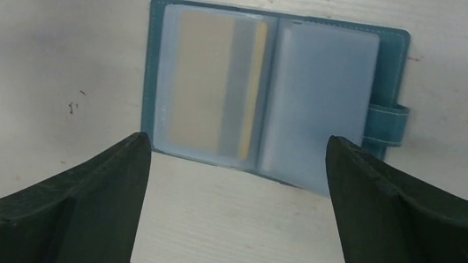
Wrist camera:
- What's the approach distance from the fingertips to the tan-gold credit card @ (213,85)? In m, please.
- About 0.076 metres.
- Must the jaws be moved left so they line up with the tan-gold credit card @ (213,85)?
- Yes.
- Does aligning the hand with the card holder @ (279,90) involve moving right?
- Yes.
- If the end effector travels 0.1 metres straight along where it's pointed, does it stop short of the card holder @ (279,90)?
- No.
